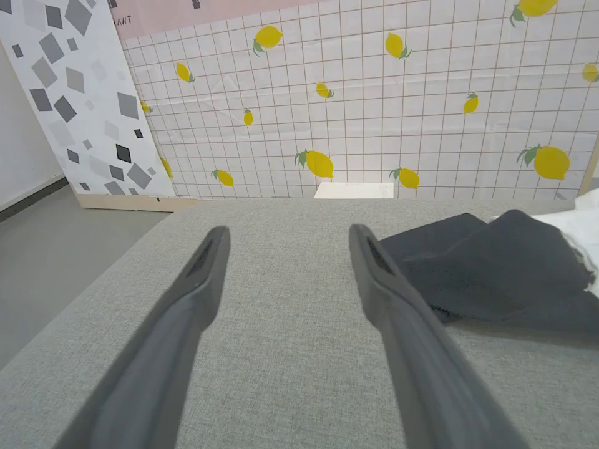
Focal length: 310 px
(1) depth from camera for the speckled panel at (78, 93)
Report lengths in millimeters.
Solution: 1006 millimeters from the camera.
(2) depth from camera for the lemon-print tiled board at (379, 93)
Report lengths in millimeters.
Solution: 807 millimeters from the camera.
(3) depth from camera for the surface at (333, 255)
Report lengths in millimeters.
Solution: 316 millimeters from the camera.
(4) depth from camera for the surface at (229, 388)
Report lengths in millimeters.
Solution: 206 millimeters from the camera.
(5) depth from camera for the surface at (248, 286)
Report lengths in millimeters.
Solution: 290 millimeters from the camera.
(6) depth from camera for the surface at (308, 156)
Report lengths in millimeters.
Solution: 954 millimeters from the camera.
